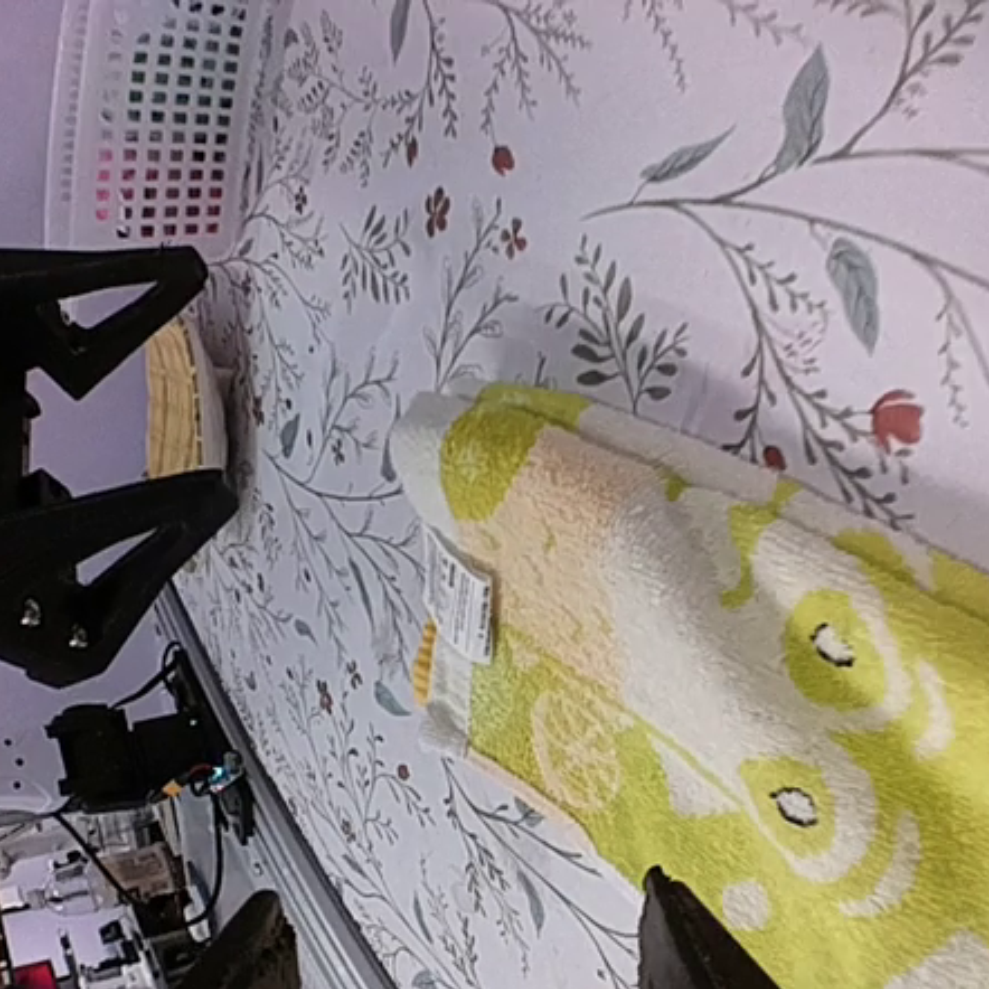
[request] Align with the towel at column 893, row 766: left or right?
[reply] right
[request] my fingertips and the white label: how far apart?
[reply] approx. 127mm
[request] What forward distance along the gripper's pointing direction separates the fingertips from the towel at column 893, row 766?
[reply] approx. 26mm
